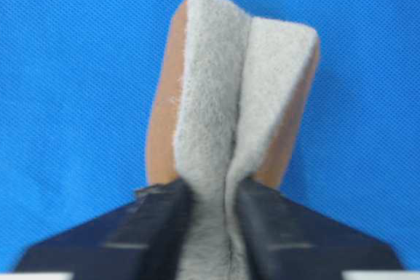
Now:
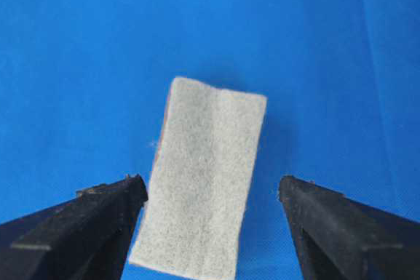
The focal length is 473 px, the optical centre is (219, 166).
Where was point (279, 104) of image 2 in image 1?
[337, 41]
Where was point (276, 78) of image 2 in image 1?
[333, 1]
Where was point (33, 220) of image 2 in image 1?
on the gripper
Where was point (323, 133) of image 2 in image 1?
[399, 85]
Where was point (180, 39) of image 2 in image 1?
out of view
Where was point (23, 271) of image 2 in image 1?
on the gripper
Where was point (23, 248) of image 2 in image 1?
on the gripper
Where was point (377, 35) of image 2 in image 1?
out of view
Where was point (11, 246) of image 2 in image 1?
on the gripper
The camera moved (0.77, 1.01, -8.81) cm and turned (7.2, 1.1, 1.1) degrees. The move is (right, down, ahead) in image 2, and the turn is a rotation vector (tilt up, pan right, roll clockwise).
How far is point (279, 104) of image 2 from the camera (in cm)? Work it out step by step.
Same point in image 1: (337, 41)
Lens distortion: small
Without the rotation = (337, 41) rotated by (-7.2, -1.1, -1.1) degrees = (323, 101)
Parallax in x = 323 - 279 = 44 px
Pixels from centre = 323 - 219 = 104 px
Depth = (focal length * move right - pixels from centre * move ahead) / parallax = (473 * 0.77 - 104 * (-8.81)) / 44 = (364.21 - (-916.24)) / 44 = 1280.45 / 44 = 29.1 cm
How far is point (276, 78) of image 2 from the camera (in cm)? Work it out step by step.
Same point in image 1: (333, 1)
Lens distortion: small
Without the rotation = (333, 1) rotated by (-7.2, -1.1, -1.1) degrees = (317, 64)
Parallax in x = 317 - 276 = 41 px
Pixels from centre = 317 - 219 = 98 px
Depth = (focal length * move right - pixels from centre * move ahead) / parallax = (473 * 0.77 - 98 * (-8.81)) / 41 = (364.21 - (-863.38)) / 41 = 1227.59 / 41 = 29.9 cm
